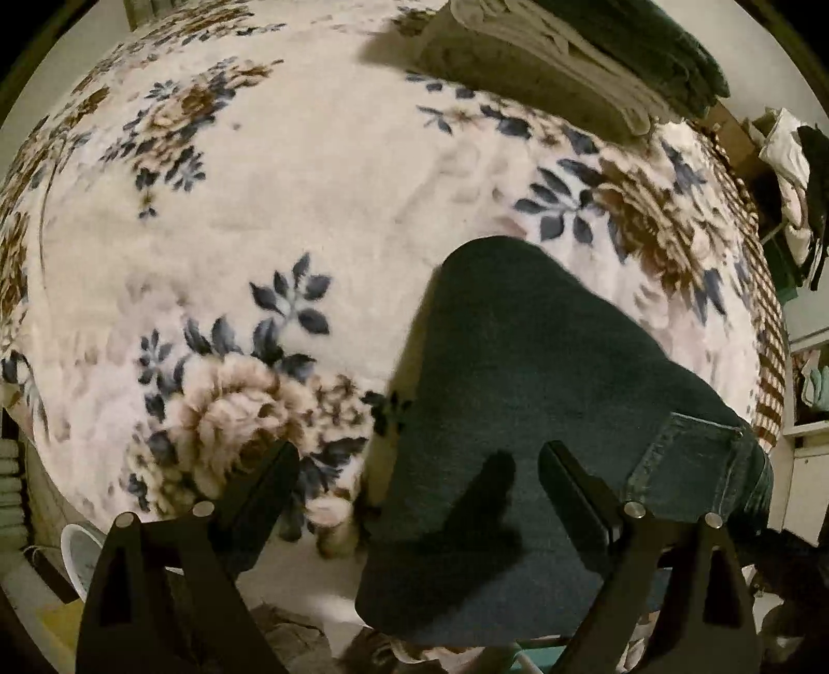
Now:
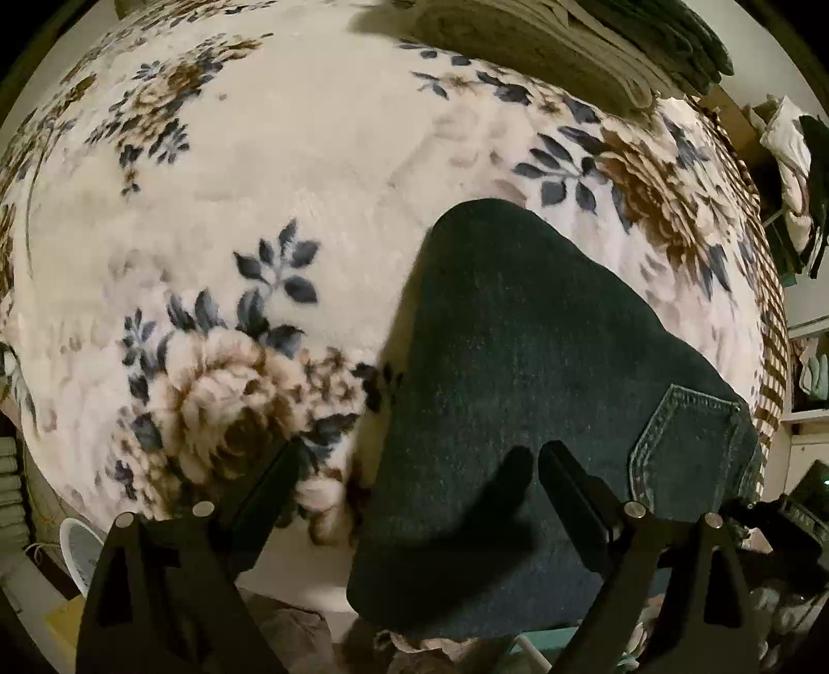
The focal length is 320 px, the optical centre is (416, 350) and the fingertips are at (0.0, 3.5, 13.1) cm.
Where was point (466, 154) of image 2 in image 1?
[469, 191]
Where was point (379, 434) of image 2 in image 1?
[387, 458]
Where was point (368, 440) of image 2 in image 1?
[375, 462]
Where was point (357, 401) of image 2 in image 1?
[366, 426]
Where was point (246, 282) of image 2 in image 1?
[262, 312]
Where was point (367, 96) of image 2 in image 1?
[375, 131]
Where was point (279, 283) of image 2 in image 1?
[292, 315]
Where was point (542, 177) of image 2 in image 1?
[541, 212]
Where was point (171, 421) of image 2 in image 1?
[186, 438]
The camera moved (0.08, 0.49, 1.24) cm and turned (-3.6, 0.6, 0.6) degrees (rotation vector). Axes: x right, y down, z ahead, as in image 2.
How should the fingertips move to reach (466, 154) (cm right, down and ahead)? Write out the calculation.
Match in image 1: (469, 191)
Lens distortion: too large to triangulate
Depth: about 16.1 cm
Right of the camera: about 2.9 cm
Down from the camera: about -11.5 cm
Offset = (right, down, depth) - fingertips = (2.9, -11.5, 16.1) - (0.0, 3.5, 13.1) = (2.9, -15.0, 3.0) cm
Would the fingertips close on that exact spot? no
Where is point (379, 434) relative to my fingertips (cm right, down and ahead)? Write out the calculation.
Match in image 1: (387, 458)
Lens distortion: small
Corrected for the turn = (387, 458) rotated by (3.6, -0.6, -0.6) degrees = (385, 436)
Parallax in x = 385 - 379 = 6 px, too small to triangulate
Depth: about 15.5 cm
Right of the camera: about -1.9 cm
Down from the camera: about 4.2 cm
Offset = (right, down, depth) - fingertips = (-1.9, 4.2, 15.5) - (0.0, 3.5, 13.1) = (-1.9, 0.7, 2.4) cm
Would the fingertips close on that exact spot? no
